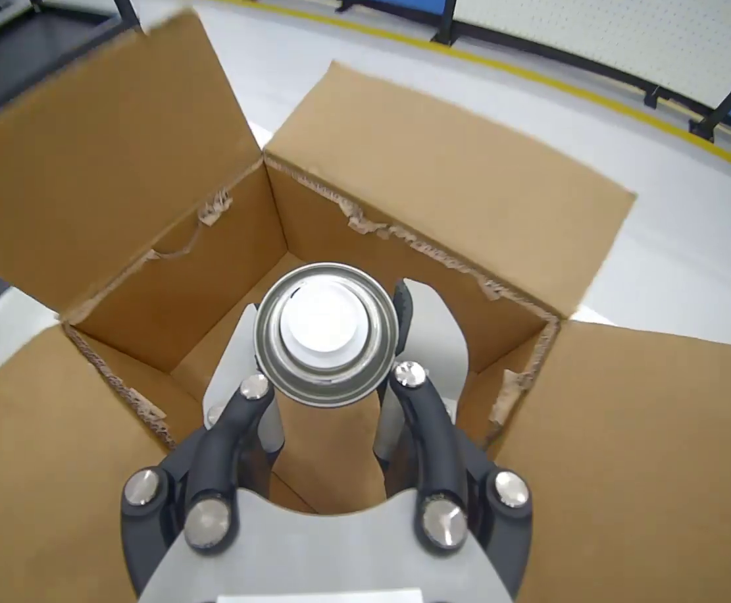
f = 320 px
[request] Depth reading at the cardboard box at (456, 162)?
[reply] 0.277 m.
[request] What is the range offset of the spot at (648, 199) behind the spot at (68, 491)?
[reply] 1.211 m.
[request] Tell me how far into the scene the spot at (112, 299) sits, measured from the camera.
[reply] 0.247 m.
